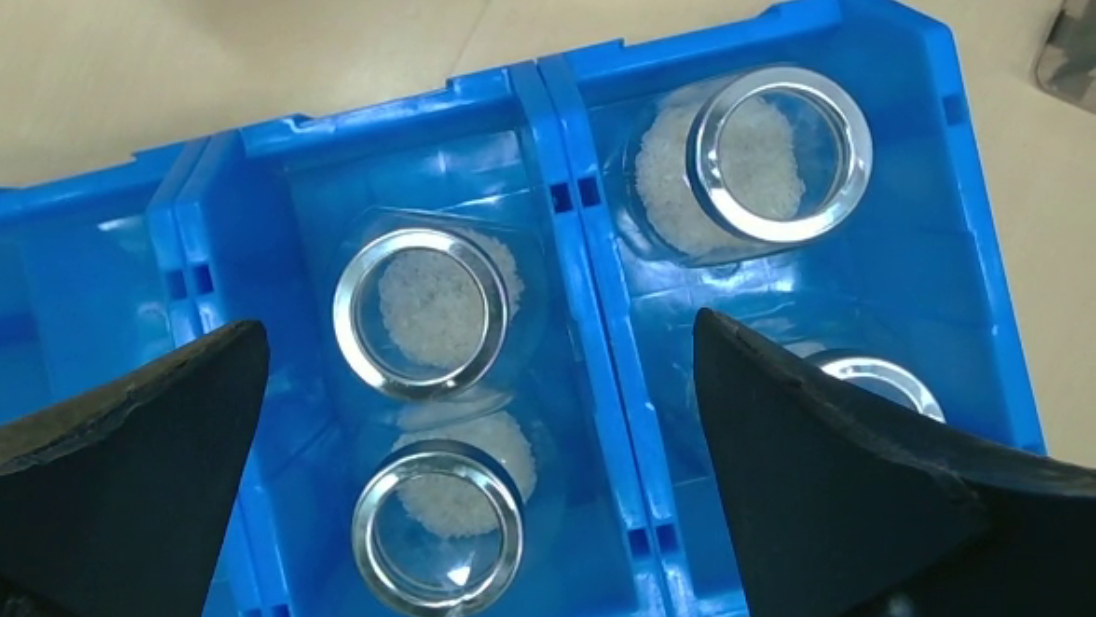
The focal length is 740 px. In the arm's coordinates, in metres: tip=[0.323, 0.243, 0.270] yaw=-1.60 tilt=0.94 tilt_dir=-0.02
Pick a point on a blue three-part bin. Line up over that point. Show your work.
Blue three-part bin: at (45, 287)
Where the gripper would land: (496, 308)
Gap right in the picture ≈ -0.246 m
Gap up in the picture ≈ 0.011 m
Picture right, in the arm's axes = (cos(yaw), sin(yaw)) = (cos(-1.60), sin(-1.60)) = (-0.029, -1.000)
Picture up, in the arm's axes = (-sin(yaw), cos(yaw)) = (1.000, -0.029)
Move = gap right · picture right + gap up · picture up = -0.246 · (-0.029, -1.000) + 0.011 · (1.000, -0.029) = (0.018, 0.246) m
New position = tip + move = (0.323, 0.243) + (0.018, 0.246) = (0.341, 0.489) m
Distance to move = √(0.018² + 0.246²) = 0.247 m
Lined up before moving (within 0.02 m)? 0.247 ≥ 0.02, so no
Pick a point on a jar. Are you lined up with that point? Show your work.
Jar: at (746, 164)
Where the gripper would land: (496, 308)
Gap right in the picture ≈ 0.096 m
Gap up in the picture ≈ 0.053 m
Picture right, in the arm's axes = (cos(yaw), sin(yaw)) = (cos(-1.60), sin(-1.60)) = (-0.029, -1.000)
Picture up, in the arm's axes = (-sin(yaw), cos(yaw)) = (1.000, -0.029)
Move = gap right · picture right + gap up · picture up = 0.096 · (-0.029, -1.000) + 0.053 · (1.000, -0.029) = (0.050, -0.098) m
New position = tip + move = (0.323, 0.243) + (0.050, -0.098) = (0.373, 0.145) m
Distance to move = √(0.050² + (-0.098)²) = 0.110 m
Lined up (within 0.02 m)? 0.110 ≥ 0.02, so no
